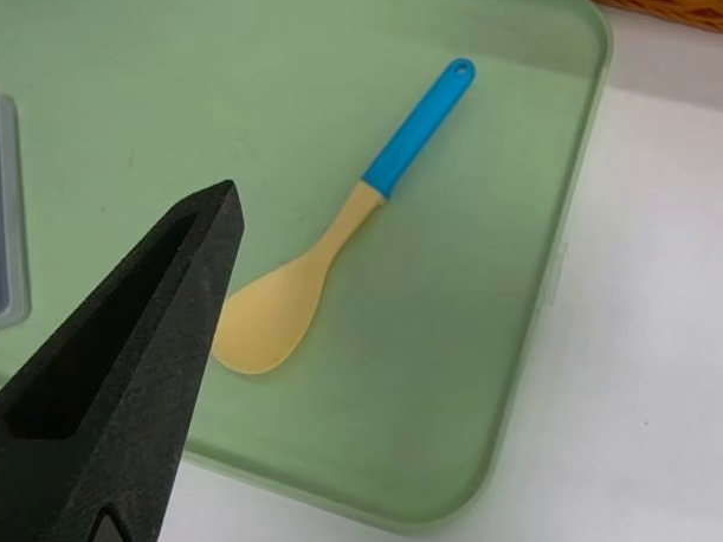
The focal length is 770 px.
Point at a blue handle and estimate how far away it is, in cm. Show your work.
Pixel: (451, 83)
Edge pixels: (374, 188), (468, 59)
Apparent size = √((468 - 374)² + (188 - 59)²) = 160 px
Actual size ≈ 7.8 cm
Depth = focal length × actual size / apparent size = 770 × 7.8 / 160 = 37.5 cm
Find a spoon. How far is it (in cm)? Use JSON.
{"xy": [272, 308], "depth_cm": 34.9}
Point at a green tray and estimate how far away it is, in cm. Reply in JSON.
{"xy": [208, 51], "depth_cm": 41.0}
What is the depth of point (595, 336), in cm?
33.9
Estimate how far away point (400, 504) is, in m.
0.32
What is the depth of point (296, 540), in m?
0.32
